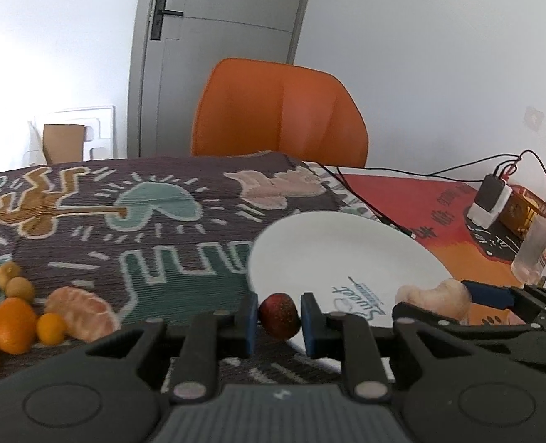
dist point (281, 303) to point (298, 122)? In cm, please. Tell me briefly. Somewhere around 74.4 cm.
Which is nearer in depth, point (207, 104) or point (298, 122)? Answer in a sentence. Point (207, 104) is the nearer one.
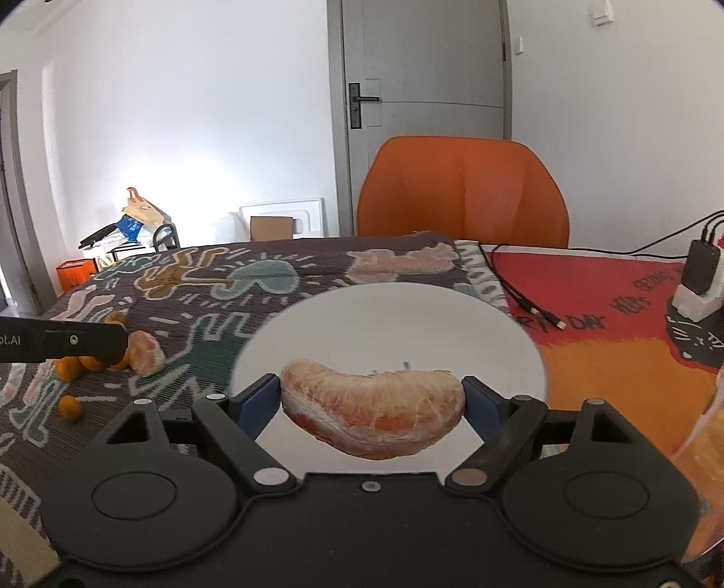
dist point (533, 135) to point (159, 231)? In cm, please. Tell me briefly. Somewhere around 199.7 cm.
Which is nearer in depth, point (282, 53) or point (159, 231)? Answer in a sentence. Point (282, 53) is the nearer one.
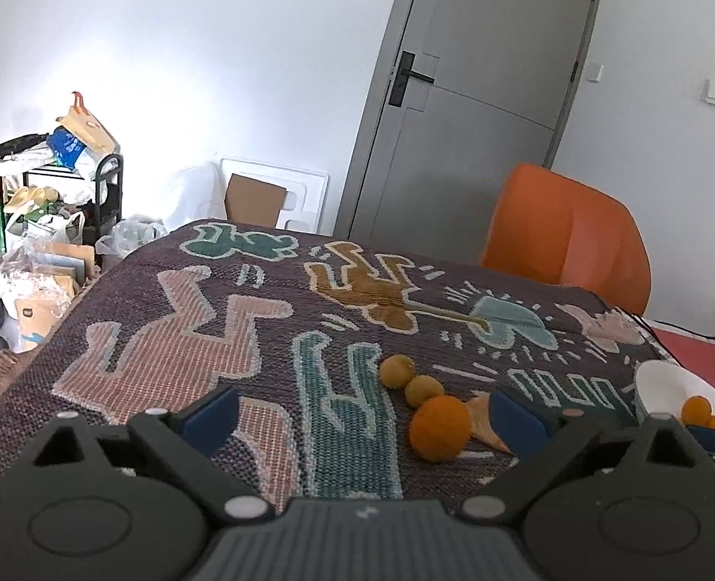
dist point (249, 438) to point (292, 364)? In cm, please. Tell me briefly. Somewhere around 7.9 cm.
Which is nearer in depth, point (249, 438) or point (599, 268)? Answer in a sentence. Point (249, 438) is the nearer one.
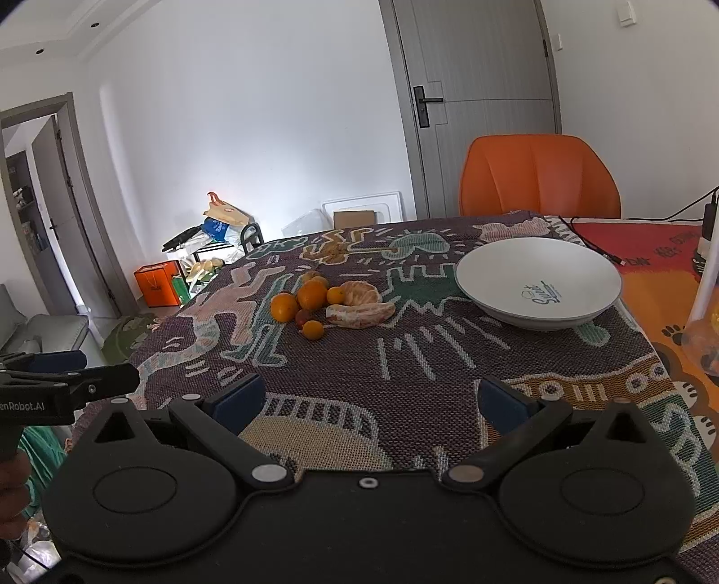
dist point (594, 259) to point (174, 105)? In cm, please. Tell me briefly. Somewhere around 249.9 cm.
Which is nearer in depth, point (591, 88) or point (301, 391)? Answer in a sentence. Point (301, 391) is the nearer one.
